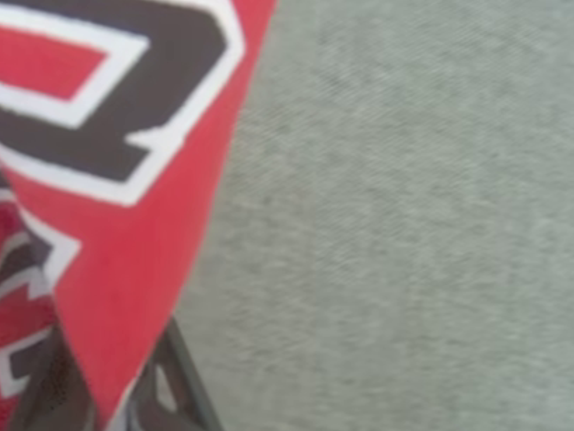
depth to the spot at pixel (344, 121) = 0.149 m
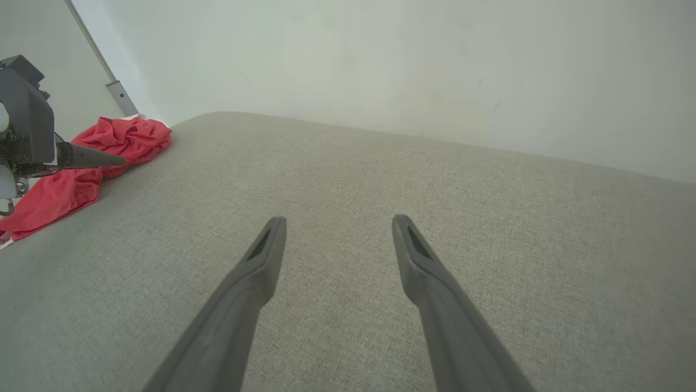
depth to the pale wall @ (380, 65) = 0.471 m
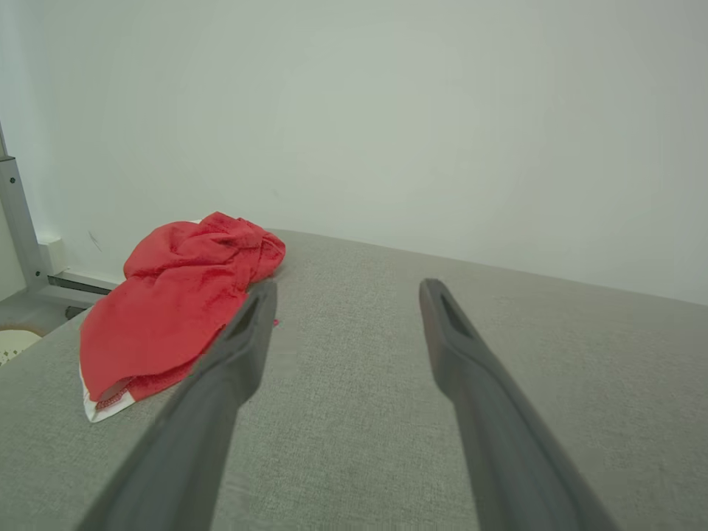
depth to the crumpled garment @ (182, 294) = 0.313 m
